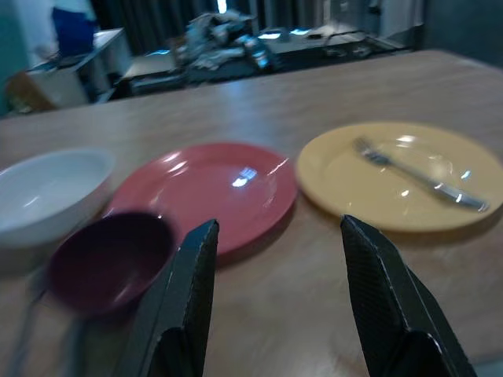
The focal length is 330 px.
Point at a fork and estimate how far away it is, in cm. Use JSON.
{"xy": [364, 147], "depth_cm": 37.7}
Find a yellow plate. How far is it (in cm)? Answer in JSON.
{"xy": [344, 184], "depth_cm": 32.1}
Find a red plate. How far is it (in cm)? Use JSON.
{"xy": [240, 184], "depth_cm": 35.0}
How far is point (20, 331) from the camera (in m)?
0.230
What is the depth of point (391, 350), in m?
0.071
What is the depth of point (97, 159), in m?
0.363
